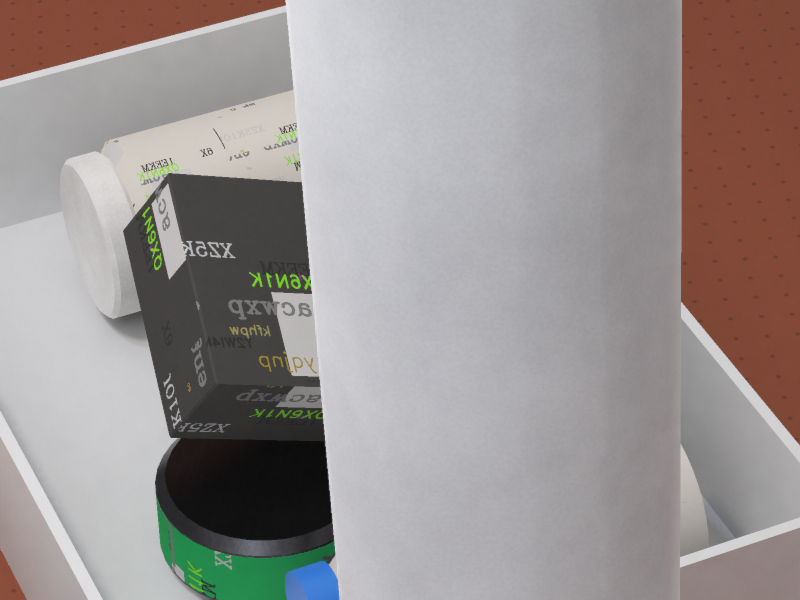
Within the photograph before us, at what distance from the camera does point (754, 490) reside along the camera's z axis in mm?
1222

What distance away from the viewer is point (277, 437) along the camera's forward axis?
4.001 ft

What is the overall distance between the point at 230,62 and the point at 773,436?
13.28 inches

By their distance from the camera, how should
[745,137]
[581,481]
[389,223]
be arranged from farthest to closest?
1. [745,137]
2. [581,481]
3. [389,223]

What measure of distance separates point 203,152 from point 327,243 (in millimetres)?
651

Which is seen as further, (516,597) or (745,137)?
(745,137)

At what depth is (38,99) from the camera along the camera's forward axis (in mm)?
1379

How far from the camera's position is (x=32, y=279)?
138.2cm

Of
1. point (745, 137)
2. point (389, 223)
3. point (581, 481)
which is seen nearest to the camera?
point (389, 223)

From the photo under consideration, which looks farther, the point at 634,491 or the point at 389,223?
the point at 634,491

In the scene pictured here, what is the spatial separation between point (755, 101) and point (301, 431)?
35.2cm

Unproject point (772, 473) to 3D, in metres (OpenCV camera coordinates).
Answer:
(0.136, 0.064, 1.202)

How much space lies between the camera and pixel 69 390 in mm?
1326

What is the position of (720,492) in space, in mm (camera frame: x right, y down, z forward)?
(122, 73, 1253)

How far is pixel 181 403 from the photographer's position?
119.0 cm

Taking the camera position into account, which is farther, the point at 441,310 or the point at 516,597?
the point at 516,597

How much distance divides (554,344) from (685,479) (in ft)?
1.705

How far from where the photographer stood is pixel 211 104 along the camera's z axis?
4.655 feet

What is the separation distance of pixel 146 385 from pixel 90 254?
0.061m

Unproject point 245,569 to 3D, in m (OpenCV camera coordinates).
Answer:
(-0.057, 0.099, 1.209)

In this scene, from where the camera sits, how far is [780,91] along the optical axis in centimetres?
148.3

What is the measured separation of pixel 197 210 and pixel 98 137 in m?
0.208

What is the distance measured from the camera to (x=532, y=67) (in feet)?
2.067
